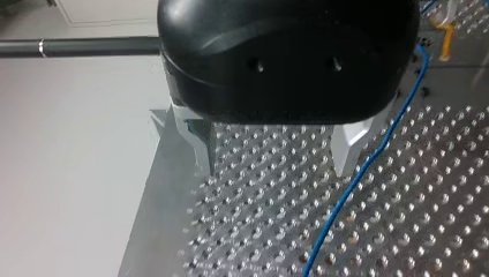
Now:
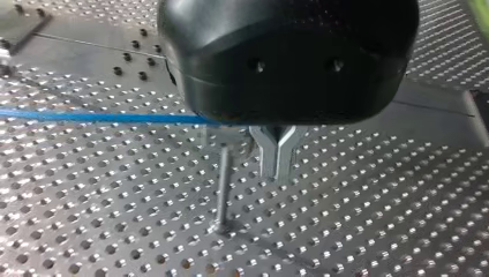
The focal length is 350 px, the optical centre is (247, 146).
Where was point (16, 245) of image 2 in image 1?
out of view
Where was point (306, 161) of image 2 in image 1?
out of view
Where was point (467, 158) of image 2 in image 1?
out of view
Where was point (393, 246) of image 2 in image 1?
out of view
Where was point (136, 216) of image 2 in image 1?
out of view
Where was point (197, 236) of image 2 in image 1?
out of view
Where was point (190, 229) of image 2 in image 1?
out of view
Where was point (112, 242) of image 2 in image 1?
out of view
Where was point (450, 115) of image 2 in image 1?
out of view
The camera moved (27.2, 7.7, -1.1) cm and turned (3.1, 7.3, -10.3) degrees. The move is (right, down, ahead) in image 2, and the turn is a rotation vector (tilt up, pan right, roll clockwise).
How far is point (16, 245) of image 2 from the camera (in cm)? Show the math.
Match in image 1: out of view, so can't triangulate
Depth ≈ 27.0 cm
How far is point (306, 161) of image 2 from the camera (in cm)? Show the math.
Match in image 1: out of view, so can't triangulate
Depth ≈ 36.3 cm
